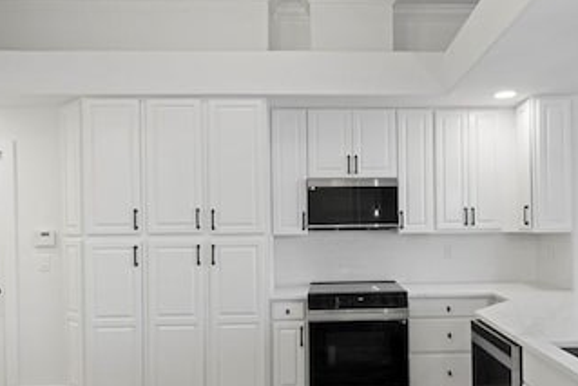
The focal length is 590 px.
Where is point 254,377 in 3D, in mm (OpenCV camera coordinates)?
(-247, 1380, 4386)

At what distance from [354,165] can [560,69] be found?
5.69 ft

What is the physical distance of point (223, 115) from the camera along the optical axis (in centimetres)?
449

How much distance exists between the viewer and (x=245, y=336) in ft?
14.5

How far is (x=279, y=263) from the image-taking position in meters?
5.04

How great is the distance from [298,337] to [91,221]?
174 centimetres

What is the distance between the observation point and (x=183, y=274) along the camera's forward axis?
4.46 metres

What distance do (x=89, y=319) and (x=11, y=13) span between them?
240cm

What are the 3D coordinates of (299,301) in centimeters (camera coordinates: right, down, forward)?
(9, 83, 445)

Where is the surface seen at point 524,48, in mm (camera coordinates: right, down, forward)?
(1250, -766, 3055)

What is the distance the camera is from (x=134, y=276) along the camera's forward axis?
4467mm

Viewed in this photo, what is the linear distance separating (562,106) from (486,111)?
63cm

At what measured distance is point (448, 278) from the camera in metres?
4.94

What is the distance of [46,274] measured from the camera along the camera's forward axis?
4912mm

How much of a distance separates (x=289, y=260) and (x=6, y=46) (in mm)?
2719

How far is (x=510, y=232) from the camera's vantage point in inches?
189

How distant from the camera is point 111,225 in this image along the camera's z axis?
14.7ft

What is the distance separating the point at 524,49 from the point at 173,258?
2809 mm
